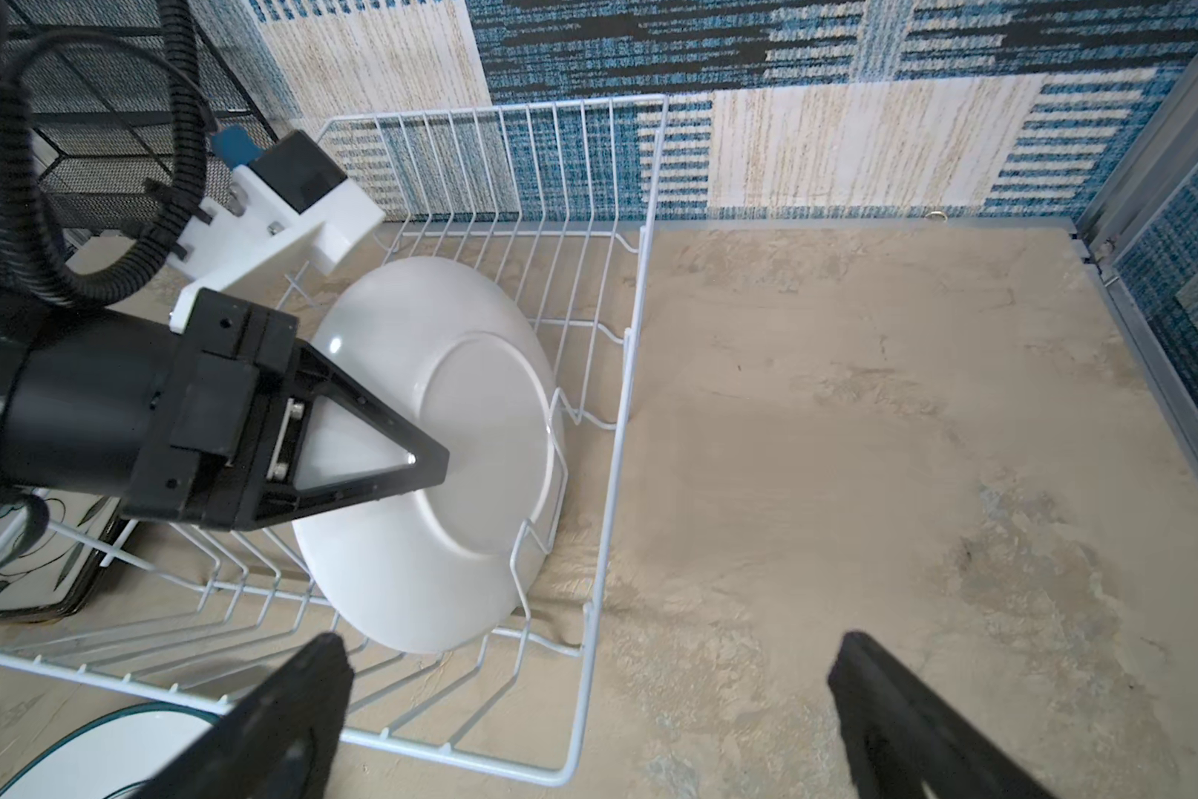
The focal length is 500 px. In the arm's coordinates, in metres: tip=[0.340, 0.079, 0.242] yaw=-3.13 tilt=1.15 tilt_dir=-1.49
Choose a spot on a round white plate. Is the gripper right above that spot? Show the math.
Round white plate: at (424, 330)
Going straight down, the gripper lands at: (649, 760)
Error right in the picture ≈ -0.093 m
Error up in the picture ≈ 0.159 m
Picture right, in the arm's axes = (cos(yaw), sin(yaw)) = (cos(-3.13), sin(-3.13)) = (-1.000, -0.012)
Picture up, in the arm's axes = (-sin(yaw), cos(yaw)) = (0.012, -1.000)
Move = error right · picture right + error up · picture up = -0.093 · (-1.000, -0.012) + 0.159 · (0.012, -1.000) = (0.095, -0.158) m
Target = tip + move = (0.340, 0.079) + (0.095, -0.158) = (0.435, -0.079) m
Length of the move = √(0.095² + (-0.158)²) = 0.184 m
Lined up (within 0.02 m)? 0.184 ≥ 0.02, so no
